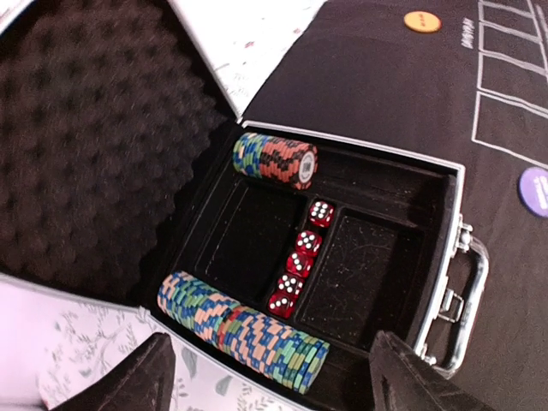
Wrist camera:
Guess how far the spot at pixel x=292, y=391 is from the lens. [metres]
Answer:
~0.166 m
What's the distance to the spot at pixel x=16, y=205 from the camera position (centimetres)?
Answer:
~11.8 cm
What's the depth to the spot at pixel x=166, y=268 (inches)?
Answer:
~9.0 in
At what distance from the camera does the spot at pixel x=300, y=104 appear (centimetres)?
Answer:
~31.1 cm
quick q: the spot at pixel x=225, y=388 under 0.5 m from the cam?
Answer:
yes
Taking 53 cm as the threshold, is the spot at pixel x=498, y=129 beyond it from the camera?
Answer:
no
